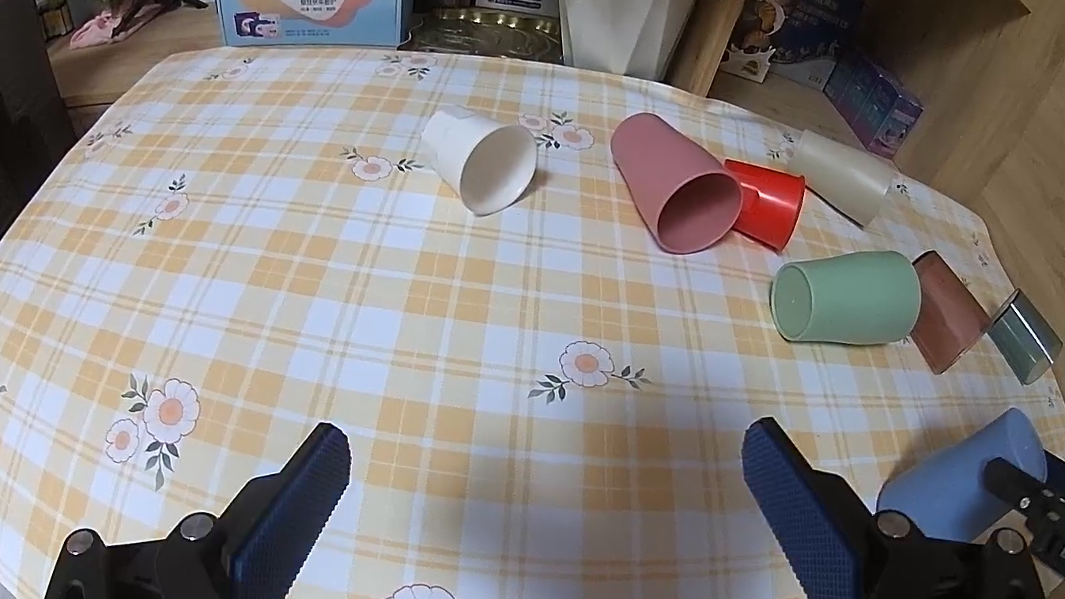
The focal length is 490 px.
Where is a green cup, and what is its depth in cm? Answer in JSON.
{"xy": [864, 295], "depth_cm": 27.5}
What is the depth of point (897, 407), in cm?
28.9
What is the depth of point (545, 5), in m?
0.660
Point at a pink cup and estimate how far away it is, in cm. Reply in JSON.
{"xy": [697, 206], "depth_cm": 35.5}
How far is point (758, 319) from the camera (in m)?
0.317
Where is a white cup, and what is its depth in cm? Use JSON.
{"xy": [487, 160], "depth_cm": 31.7}
